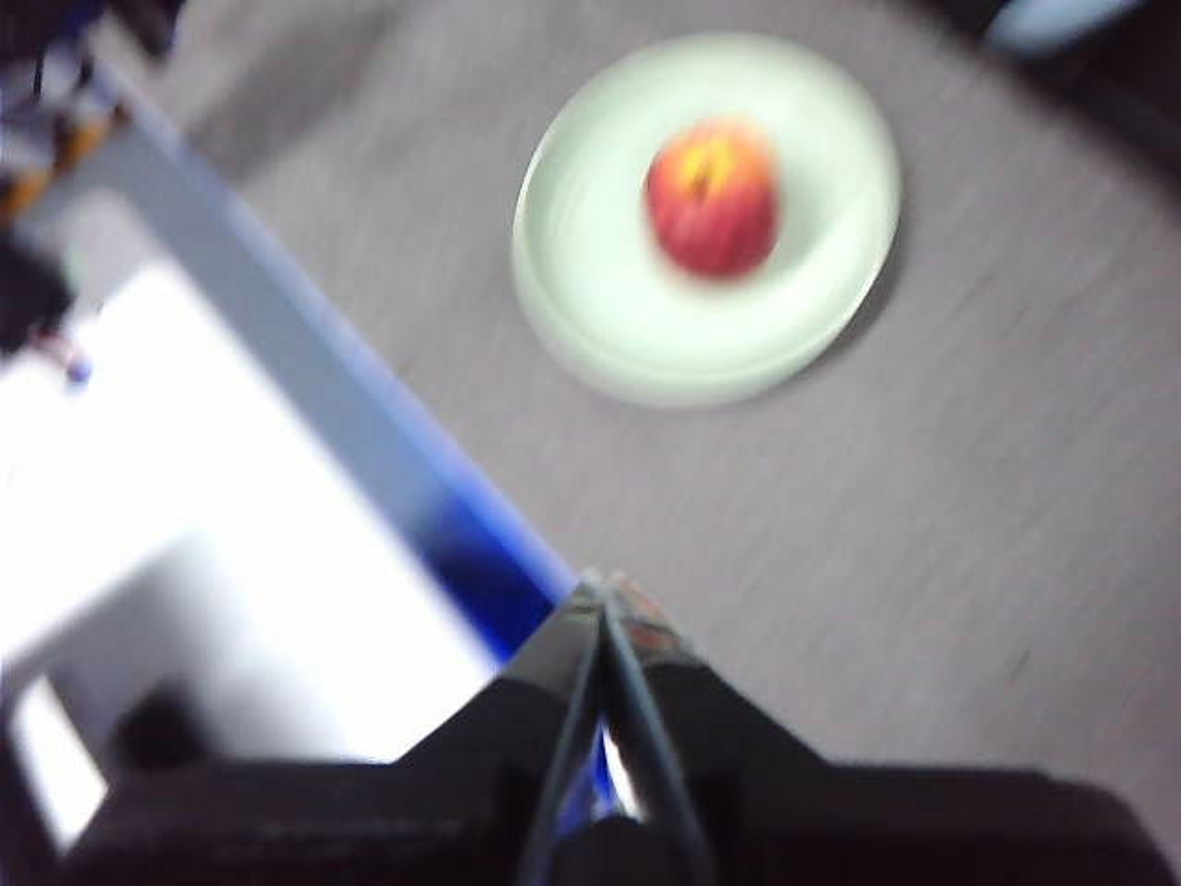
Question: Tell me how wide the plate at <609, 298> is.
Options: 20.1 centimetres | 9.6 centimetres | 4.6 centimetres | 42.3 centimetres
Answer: 20.1 centimetres

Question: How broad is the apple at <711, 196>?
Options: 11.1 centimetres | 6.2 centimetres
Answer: 6.2 centimetres

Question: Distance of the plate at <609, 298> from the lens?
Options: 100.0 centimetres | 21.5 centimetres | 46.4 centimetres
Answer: 46.4 centimetres

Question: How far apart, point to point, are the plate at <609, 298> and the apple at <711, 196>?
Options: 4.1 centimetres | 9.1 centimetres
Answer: 9.1 centimetres

